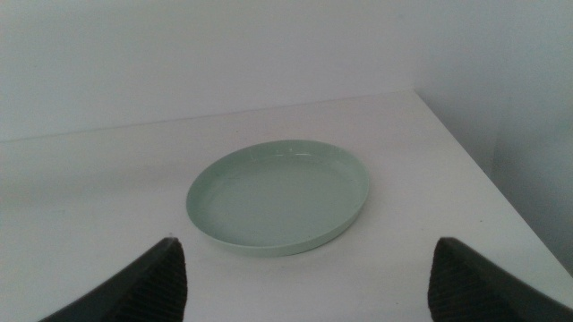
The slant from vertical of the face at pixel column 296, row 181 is 89 degrees.
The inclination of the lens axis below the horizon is 31 degrees.
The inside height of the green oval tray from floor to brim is 0.017 m.
